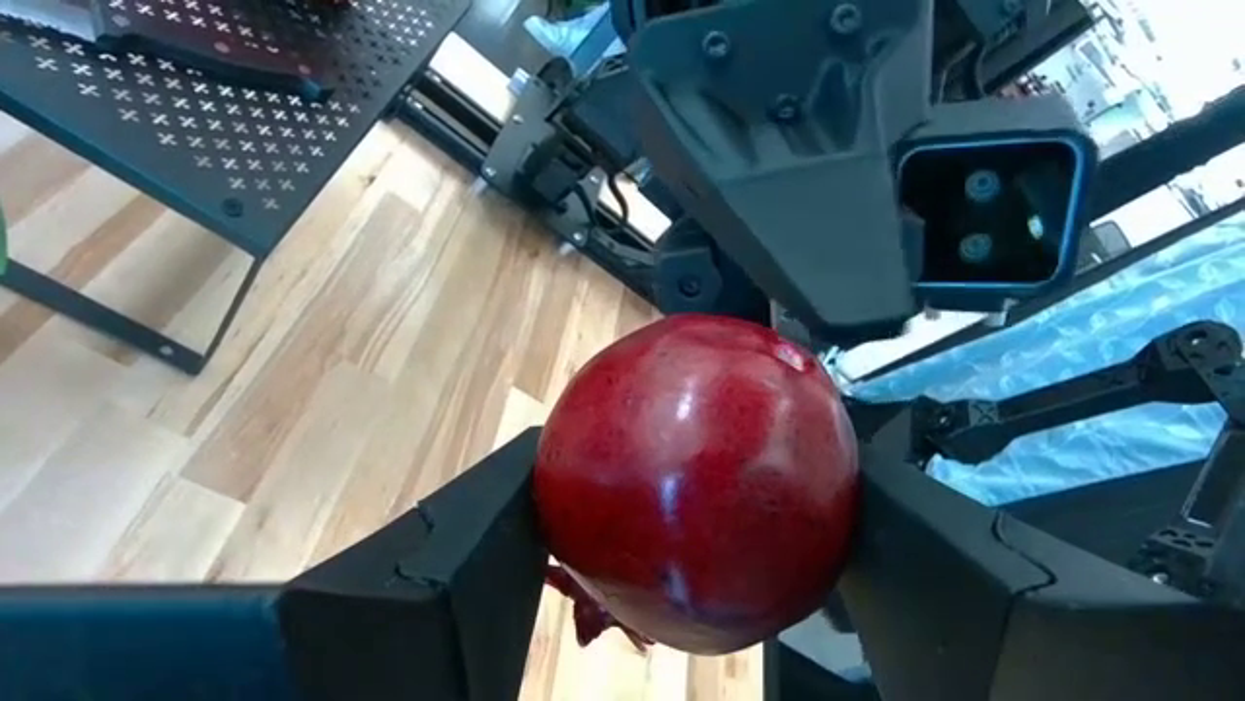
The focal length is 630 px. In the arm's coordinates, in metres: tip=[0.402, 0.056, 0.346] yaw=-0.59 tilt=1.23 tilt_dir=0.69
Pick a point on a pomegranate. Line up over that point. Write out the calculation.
Pomegranate: at (695, 479)
Spot straight below the gripper: (684, 465)
Gap right in the image ≈ -0.017 m
Gap up in the image ≈ -0.020 m
Image right, in the arm's axes = (cos(yaw), sin(yaw)) = (cos(-0.59), sin(-0.59)) = (0.831, -0.556)
Image up, in the arm's axes = (-sin(yaw), cos(yaw)) = (0.556, 0.831)
Move = gap right · image right + gap up · image up = -0.017 · (0.831, -0.556) + (-0.020) · (0.556, 0.831) = (-0.025, -0.007) m
Goal = tip + move = (0.402, 0.056) + (-0.025, -0.007) = (0.377, 0.049) m
Length of the move = √((-0.025)² + (-0.007)²) = 0.026 m
Lined up before the move (within 0.02 m)? 0.026 ≥ 0.02, so no
